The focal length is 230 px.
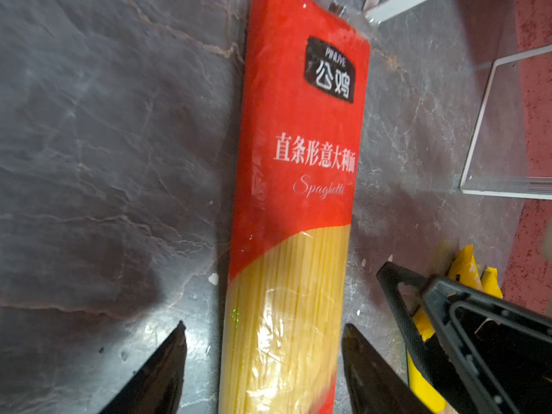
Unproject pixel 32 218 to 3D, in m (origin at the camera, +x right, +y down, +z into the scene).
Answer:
(-0.084, 0.004, 0.076)

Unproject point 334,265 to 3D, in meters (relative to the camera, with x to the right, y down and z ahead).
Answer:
(0.030, 0.028, 0.123)

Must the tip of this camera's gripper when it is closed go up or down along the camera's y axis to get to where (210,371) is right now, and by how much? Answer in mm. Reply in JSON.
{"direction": "down", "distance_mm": 34}

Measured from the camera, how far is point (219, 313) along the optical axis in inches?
4.97

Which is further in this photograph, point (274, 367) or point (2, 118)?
point (274, 367)

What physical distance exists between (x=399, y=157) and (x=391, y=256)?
0.304 ft

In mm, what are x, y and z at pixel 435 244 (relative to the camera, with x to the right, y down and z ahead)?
(205, 46, 312)

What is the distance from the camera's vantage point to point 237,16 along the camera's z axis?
114 millimetres

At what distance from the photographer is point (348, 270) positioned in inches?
7.78

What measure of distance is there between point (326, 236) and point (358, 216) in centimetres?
9.2

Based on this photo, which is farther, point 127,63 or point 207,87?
point 207,87

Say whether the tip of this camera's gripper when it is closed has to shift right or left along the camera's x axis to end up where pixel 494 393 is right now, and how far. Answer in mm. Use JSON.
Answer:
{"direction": "right", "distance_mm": 100}

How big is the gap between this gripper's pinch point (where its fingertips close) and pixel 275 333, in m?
0.02

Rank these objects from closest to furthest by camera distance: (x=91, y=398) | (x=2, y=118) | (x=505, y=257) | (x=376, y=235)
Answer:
(x=2, y=118) < (x=91, y=398) < (x=376, y=235) < (x=505, y=257)

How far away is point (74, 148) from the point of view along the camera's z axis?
0.08m

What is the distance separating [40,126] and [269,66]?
0.283 ft

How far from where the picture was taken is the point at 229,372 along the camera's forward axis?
111 millimetres

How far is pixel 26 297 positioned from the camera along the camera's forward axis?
0.08 m

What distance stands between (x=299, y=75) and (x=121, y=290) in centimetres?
11.6

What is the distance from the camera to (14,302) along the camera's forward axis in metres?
0.07

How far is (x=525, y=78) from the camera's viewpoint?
50.8 centimetres

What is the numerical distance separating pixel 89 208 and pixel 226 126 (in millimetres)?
68

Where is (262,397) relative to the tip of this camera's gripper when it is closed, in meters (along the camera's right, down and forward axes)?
(-0.001, 0.033, 0.015)

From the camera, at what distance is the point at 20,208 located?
0.07 m

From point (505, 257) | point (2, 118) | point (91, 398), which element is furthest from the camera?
point (505, 257)

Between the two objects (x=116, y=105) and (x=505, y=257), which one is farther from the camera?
(x=505, y=257)

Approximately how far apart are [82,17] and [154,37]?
0.02 metres
